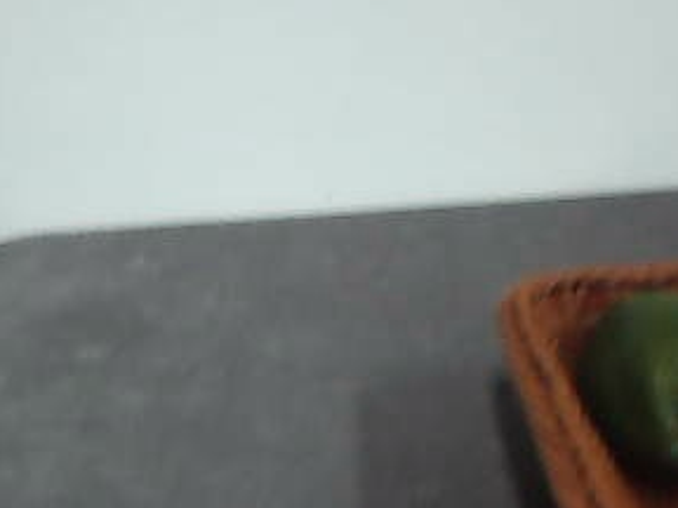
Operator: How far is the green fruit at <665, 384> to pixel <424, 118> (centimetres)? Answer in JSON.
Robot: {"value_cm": 38.3}
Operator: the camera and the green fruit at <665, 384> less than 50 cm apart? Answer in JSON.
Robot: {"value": true}
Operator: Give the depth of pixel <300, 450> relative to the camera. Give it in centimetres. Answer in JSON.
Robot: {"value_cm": 45.0}
